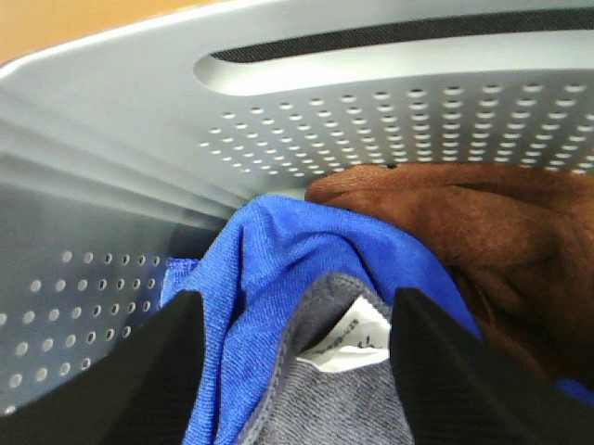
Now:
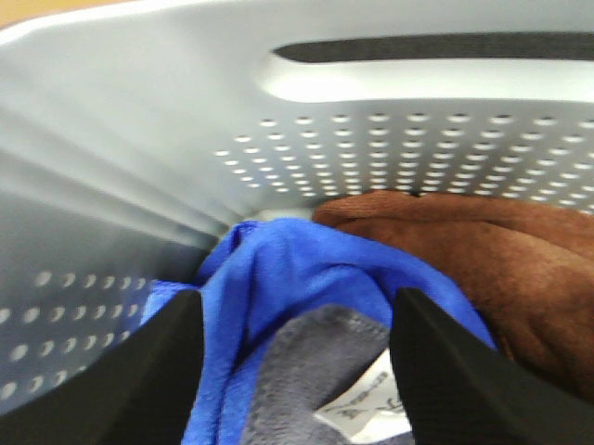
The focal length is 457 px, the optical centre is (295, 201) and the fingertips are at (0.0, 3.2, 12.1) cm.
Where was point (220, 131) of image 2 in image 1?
[193, 126]
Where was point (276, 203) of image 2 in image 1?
[273, 185]
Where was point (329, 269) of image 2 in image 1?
[308, 237]
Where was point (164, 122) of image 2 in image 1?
[146, 123]
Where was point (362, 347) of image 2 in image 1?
[337, 299]
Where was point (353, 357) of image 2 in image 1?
[329, 309]
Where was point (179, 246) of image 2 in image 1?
[190, 228]
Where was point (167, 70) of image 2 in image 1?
[132, 82]
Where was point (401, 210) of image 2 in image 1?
[377, 182]
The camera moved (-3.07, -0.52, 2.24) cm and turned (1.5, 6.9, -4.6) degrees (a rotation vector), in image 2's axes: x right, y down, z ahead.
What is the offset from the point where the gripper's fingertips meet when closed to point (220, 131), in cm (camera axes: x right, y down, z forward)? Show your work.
In image 1: (193, 126)
Lens distortion: small
Corrected for the turn = (193, 126) rotated by (-1.5, -6.9, 4.6) degrees = (140, 125)
Parallax in x = 140 - 220 = -80 px
Pixels from centre = 140 - 295 = -155 px
Depth = (focal length * move right - pixels from centre * move ahead) / parallax = (457 * (-3.07) - (-155) * 2.24) / (-80) = (-1402.99 - (-347.2)) / (-80) = -1055.79 / (-80) = 13.2 cm
Right of the camera = (x - centre x) * depth / focal length = (220 - 295) * 13.2 / 457 = -2.2 cm
Down from the camera = (y - centre y) * depth / focal length = (131 - 201) * 13.2 / 457 = -2.0 cm
From the fingertips = (right, down, depth) - fingertips = (-2.2, -2.0, 13.2) - (0.0, 3.2, 12.1) = (-2.2, -5.2, 1.1) cm
Between the fingers? no
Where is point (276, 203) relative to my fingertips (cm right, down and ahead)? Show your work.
In image 1: (273, 185)
Lens distortion: small
Corrected for the turn = (273, 185) rotated by (-1.5, -6.9, 4.6) degrees = (218, 193)
Parallax in x = 218 - 276 = -58 px
Pixels from centre = 218 - 295 = -77 px
Depth = (focal length * move right - pixels from centre * move ahead) / parallax = (457 * (-3.07) - (-77) * 2.24) / (-58) = (-1402.99 - (-172.48)) / (-58) = -1230.51 / (-58) = 21.2 cm
Right of the camera = (x - centre x) * depth / focal length = (276 - 295) * 21.2 / 457 = -0.9 cm
Down from the camera = (y - centre y) * depth / focal length = (203 - 201) * 21.2 / 457 = 0.1 cm
From the fingertips = (right, down, depth) - fingertips = (-0.9, 0.1, 21.2) - (0.0, 3.2, 12.1) = (-0.9, -3.1, 9.1) cm
Between the fingers? no
